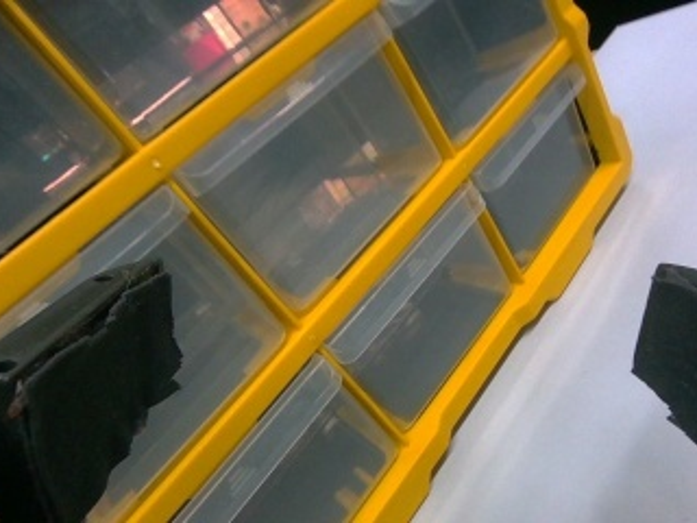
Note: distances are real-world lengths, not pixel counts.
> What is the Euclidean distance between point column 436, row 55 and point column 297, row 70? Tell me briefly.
The distance is about 0.081 m.
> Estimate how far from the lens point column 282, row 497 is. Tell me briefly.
Roughly 0.214 m from the viewpoint.
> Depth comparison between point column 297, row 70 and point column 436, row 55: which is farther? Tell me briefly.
Point column 436, row 55, by depth.
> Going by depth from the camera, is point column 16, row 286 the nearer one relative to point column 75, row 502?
nope
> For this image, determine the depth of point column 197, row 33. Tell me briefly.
Its depth is about 0.177 m.
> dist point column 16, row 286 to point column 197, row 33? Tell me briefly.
I'd say 0.107 m.
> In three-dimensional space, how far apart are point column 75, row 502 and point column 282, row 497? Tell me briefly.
About 0.168 m, straight-line.
